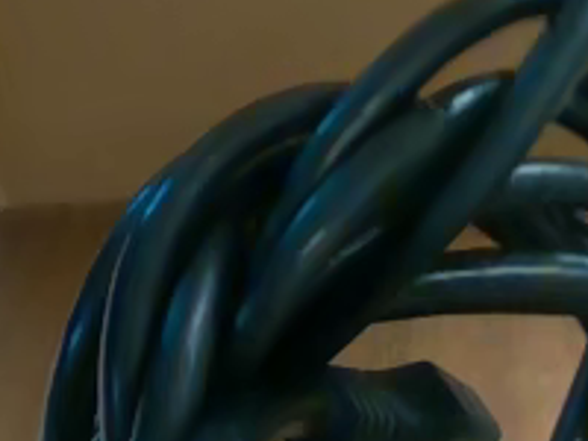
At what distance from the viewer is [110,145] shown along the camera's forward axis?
35.71 inches

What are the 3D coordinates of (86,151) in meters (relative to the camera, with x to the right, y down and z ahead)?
(-0.203, -0.067, 0.912)

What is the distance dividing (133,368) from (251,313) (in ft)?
0.044

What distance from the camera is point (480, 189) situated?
0.340ft

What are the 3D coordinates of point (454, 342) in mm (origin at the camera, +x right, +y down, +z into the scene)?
(106, 83, 674)

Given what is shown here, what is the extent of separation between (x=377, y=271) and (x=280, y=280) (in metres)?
0.011

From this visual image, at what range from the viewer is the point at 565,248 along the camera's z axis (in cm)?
11.6

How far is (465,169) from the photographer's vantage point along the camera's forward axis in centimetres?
10.4

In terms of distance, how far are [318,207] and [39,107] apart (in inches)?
33.02

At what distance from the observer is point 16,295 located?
0.797m

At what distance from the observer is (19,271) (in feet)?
2.726

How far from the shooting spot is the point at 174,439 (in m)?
0.092

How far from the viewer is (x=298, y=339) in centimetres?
10.4

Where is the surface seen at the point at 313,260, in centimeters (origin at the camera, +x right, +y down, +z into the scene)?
(0.2, 0.4, 10.0)

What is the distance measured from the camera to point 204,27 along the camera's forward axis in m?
0.835
